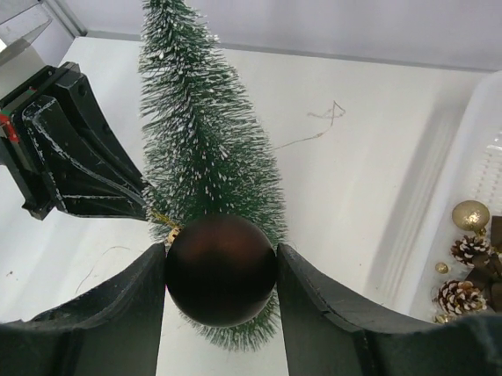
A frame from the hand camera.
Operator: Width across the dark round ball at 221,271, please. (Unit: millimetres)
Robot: Close to 44 millimetres.
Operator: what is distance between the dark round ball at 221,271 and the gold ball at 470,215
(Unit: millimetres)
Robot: ~411 millimetres
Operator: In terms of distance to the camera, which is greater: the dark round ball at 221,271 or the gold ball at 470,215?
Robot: The gold ball.
